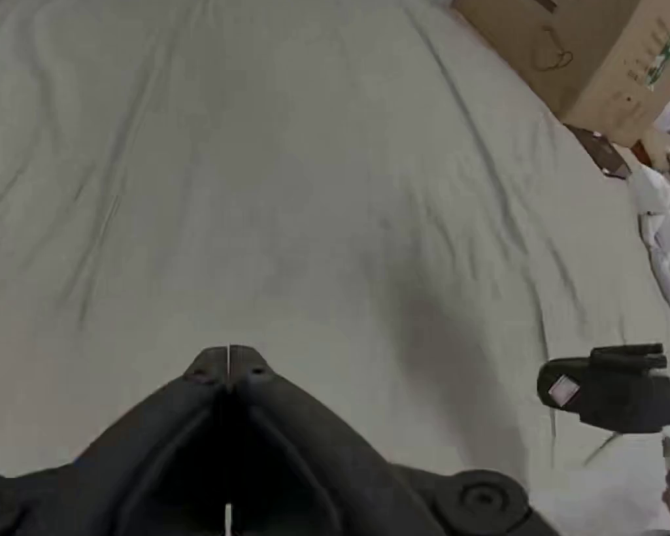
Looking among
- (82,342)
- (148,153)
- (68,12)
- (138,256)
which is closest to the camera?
(82,342)

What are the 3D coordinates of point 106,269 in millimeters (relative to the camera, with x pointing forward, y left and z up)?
(265, 184, -7)

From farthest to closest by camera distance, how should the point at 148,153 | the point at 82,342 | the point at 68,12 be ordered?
the point at 68,12, the point at 148,153, the point at 82,342

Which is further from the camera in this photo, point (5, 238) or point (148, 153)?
point (148, 153)

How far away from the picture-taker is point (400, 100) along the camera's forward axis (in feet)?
1.757

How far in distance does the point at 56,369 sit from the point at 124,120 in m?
0.277

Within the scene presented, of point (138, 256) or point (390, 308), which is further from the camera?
point (390, 308)

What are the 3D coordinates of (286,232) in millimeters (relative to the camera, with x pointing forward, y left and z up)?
(348, 45, 33)

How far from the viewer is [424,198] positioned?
17.34 inches

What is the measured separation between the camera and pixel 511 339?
15.16 inches

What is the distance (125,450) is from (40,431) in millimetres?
223

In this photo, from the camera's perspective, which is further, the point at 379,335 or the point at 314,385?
the point at 379,335

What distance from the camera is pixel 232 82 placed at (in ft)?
1.411

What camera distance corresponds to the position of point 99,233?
0.275 meters

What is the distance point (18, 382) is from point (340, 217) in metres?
0.326

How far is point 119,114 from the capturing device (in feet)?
1.115

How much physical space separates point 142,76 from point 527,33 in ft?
3.204

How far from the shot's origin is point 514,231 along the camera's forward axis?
473mm

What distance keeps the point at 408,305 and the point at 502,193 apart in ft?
0.871

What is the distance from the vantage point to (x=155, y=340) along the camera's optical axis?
0.258 meters

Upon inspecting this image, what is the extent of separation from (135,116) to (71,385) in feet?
0.977

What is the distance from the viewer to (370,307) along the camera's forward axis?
343 mm

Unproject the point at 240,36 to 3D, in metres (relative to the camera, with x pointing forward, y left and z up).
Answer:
(0.496, 0.134, 0.366)
